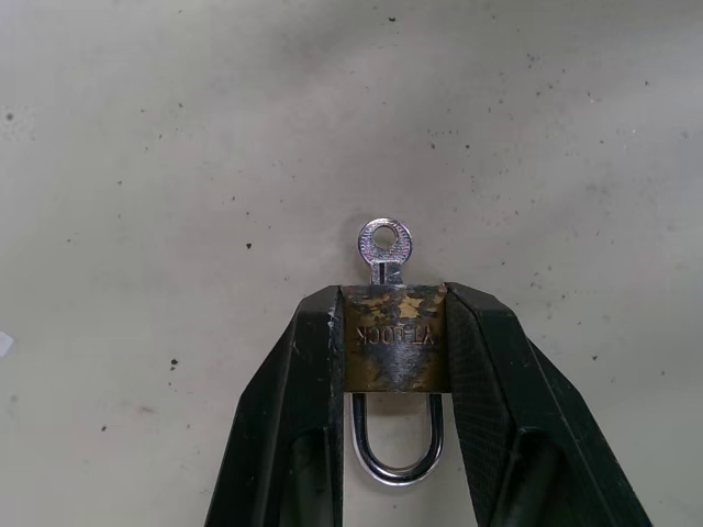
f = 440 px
**How far does the camera sit from the surface at 137,202 in mm?**
Approximately 109 mm.

**Say the depth of the surface at 543,497. Measure in mm.**
Approximately 61 mm.

**Does the gap between the lens and the surface at 487,511 exceed 30 mm? Write 1 for yes and 0 for no.**
1

